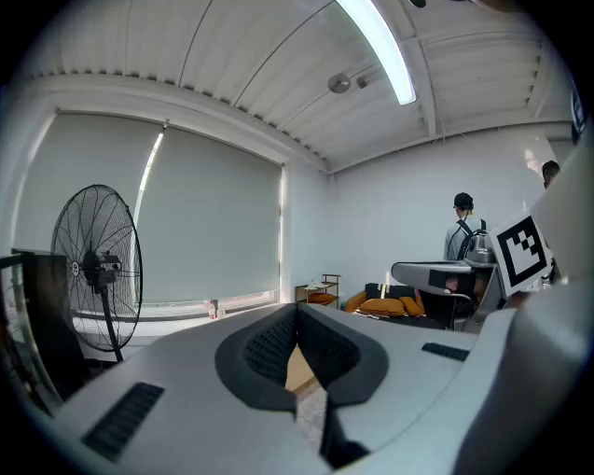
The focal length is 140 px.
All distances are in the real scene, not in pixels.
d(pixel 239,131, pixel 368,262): 3.07 m
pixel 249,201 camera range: 1.98 m
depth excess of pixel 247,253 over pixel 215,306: 0.43 m
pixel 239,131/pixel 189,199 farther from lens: Pixel 239,131
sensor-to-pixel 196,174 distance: 1.45 m
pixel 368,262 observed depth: 2.49 m
